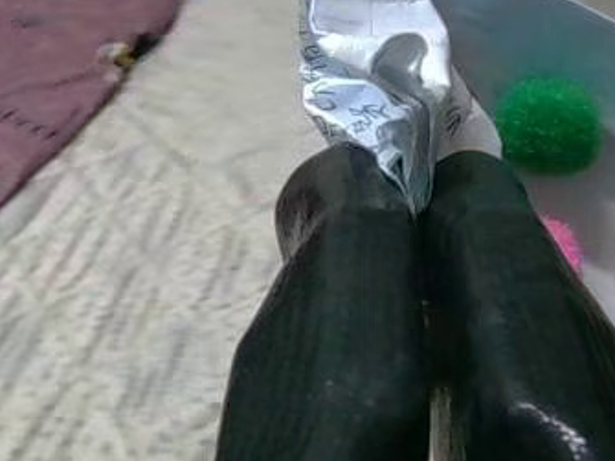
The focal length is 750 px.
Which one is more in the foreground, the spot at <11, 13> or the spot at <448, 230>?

spot at <448, 230>

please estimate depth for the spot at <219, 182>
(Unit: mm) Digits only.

746

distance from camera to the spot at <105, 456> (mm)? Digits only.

517

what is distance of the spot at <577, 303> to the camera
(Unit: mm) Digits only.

66

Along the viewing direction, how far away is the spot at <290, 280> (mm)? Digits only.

70

